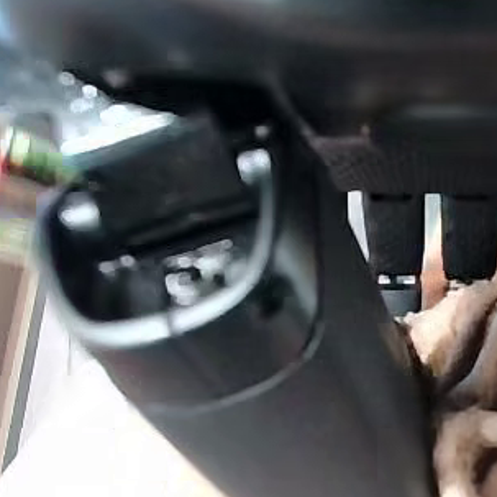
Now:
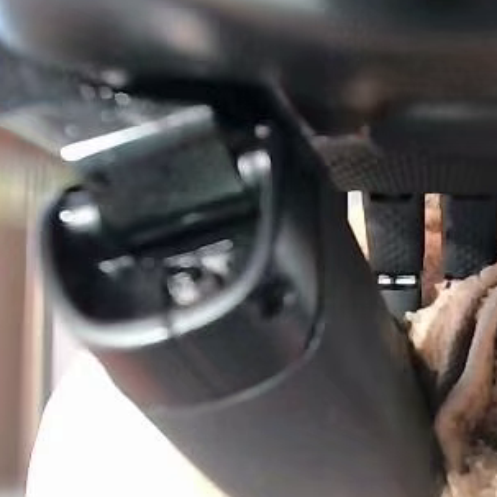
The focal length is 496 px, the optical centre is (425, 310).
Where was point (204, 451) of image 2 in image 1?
on the gripper
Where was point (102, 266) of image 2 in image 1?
on the gripper
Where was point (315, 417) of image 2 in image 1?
on the gripper
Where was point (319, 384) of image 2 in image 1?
on the gripper
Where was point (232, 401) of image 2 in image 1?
on the gripper
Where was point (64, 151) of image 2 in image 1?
on the gripper
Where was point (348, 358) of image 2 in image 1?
on the gripper
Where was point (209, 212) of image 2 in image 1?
on the gripper
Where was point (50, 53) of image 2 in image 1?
on the gripper
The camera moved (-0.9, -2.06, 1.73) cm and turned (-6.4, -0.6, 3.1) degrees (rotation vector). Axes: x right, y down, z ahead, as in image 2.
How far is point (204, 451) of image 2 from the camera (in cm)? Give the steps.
In image 1: it moves with the camera, so can't triangulate
Depth ≈ 7.8 cm
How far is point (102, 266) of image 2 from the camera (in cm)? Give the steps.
In image 1: it moves with the camera, so can't triangulate
Depth ≈ 6.4 cm
